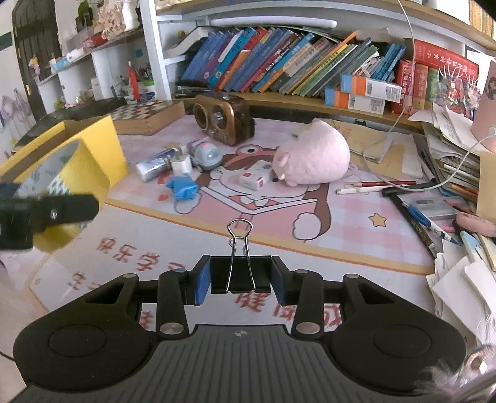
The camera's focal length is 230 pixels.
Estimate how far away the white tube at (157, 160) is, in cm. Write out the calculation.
Real size ≈ 3.2 cm
Edges: (155, 154), (163, 172)
Size in the image = √((163 − 155)² + (172 − 154)²) = 20 px
Distance from the camera = focal length × real size ÷ size in the image = 230 × 3.2 ÷ 20 = 36.8 cm
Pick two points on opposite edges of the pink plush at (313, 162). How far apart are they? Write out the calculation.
Real size ≈ 7.9 cm
Edges: (292, 138), (331, 182)
Size in the image = √((331 − 292)² + (182 − 138)²) = 59 px
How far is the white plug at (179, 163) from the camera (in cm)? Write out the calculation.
Real size ≈ 3.4 cm
Edges: (170, 163), (191, 163)
Size in the image = 191 − 170 = 21 px
Distance from the camera = focal length × real size ÷ size in the image = 230 × 3.4 ÷ 21 = 37.2 cm
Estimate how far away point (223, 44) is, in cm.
52.0
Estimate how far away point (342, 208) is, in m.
0.273
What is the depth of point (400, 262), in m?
0.201
